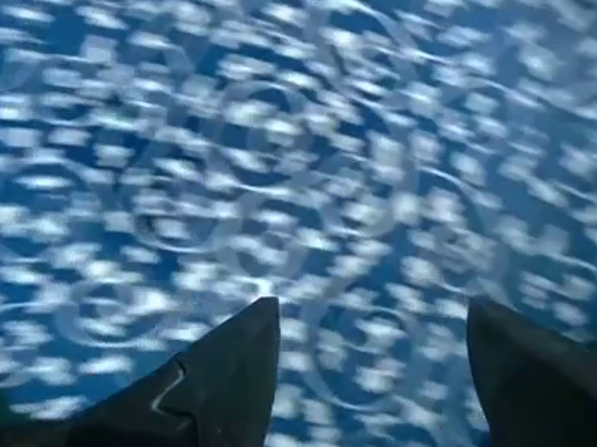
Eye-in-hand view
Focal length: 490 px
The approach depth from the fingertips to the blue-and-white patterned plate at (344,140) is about two inches.
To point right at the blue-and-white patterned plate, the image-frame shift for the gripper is up.
